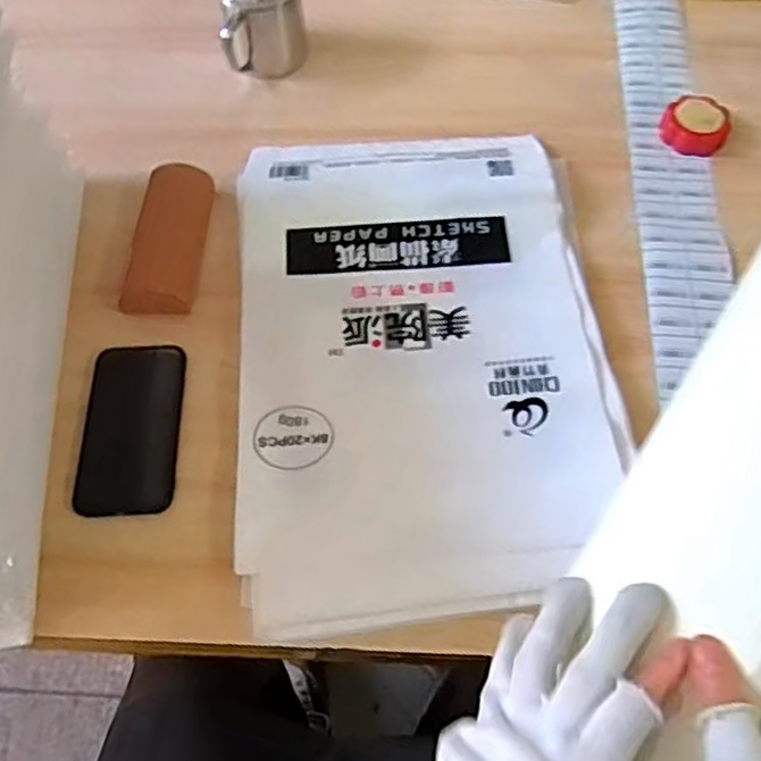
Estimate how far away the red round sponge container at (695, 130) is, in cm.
76.6
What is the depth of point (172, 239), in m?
0.678
